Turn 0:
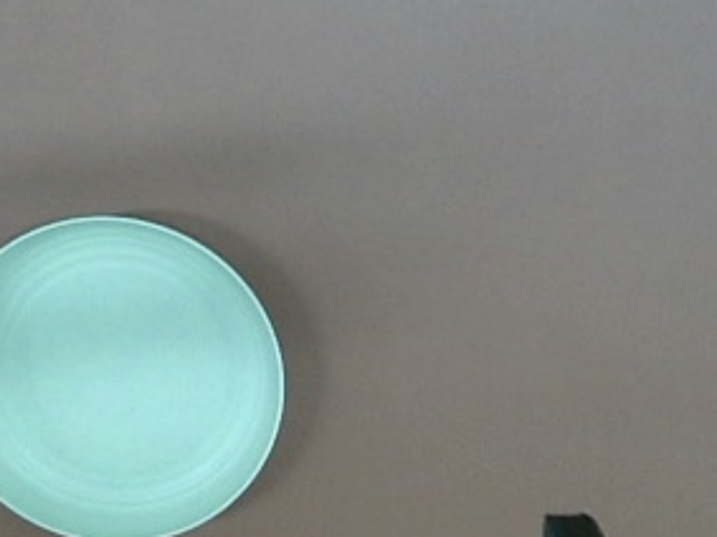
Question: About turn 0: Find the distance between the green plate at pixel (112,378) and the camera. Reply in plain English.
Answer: Looks like 65.1cm.

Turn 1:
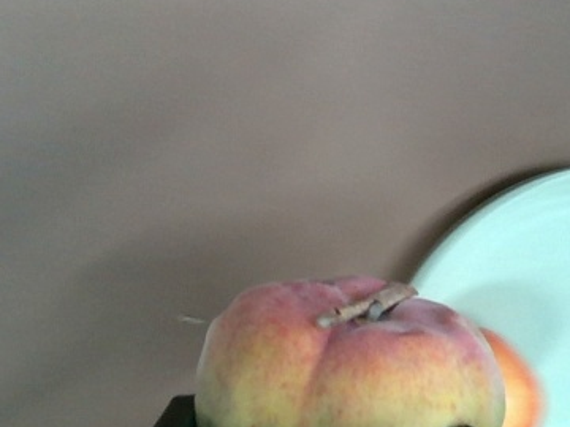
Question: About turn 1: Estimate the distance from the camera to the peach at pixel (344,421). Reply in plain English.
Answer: It's roughly 12.6cm from the lens.

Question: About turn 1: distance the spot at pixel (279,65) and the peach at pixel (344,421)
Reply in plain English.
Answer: approx 19.6cm

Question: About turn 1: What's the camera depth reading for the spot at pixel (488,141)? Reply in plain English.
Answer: Around 30.9cm.

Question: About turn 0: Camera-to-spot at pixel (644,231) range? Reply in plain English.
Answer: It's roughly 64.1cm from the lens.

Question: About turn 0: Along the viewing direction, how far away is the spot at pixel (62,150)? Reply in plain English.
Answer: It's about 61.7cm away.

